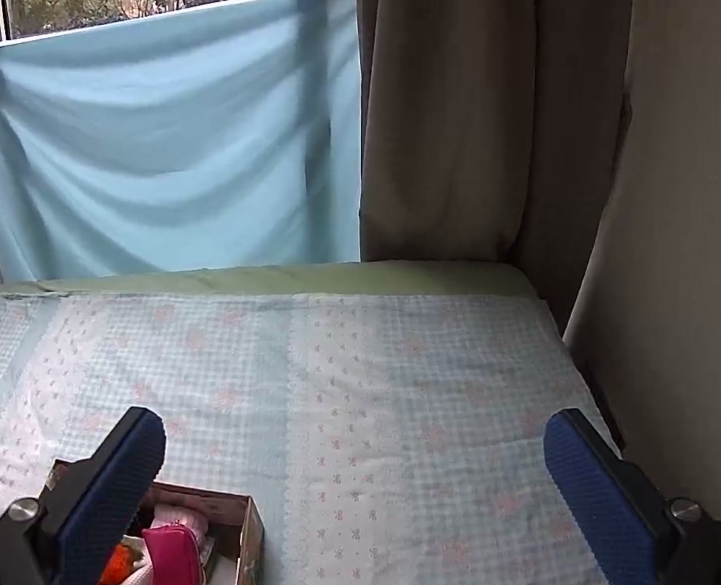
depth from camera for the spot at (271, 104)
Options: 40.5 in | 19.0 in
40.5 in
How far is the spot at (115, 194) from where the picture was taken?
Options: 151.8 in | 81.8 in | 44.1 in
44.1 in
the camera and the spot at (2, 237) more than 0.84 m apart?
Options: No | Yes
Yes
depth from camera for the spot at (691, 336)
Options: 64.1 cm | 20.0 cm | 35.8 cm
64.1 cm
